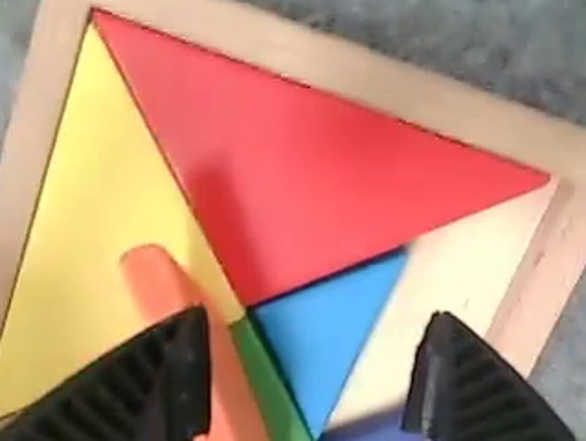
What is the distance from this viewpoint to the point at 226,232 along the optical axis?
0.172m

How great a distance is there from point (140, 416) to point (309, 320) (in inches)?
2.98

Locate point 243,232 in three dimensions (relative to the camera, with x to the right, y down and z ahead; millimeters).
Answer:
(-10, 2, 171)

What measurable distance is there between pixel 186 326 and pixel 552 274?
85 mm

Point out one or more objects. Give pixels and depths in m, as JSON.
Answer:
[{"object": "red triangle", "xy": [289, 162], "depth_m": 0.166}, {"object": "blue triangle", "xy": [326, 324], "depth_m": 0.177}, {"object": "square wooden tray", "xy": [364, 83], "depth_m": 0.162}, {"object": "yellow triangle", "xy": [96, 226], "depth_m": 0.173}]

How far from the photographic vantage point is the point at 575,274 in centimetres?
17.2

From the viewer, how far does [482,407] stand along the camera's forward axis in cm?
10.6

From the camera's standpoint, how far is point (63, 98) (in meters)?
0.166

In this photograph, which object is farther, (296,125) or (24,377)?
(24,377)

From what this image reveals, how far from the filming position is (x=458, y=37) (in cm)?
16.7

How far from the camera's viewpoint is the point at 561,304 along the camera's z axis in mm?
174

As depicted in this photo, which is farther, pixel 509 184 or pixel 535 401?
pixel 509 184

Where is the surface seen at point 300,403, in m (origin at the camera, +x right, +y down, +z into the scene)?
(0.002, 0.040, 0.183)

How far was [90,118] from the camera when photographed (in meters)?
0.166

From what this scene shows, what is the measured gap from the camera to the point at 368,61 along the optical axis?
16.0 cm
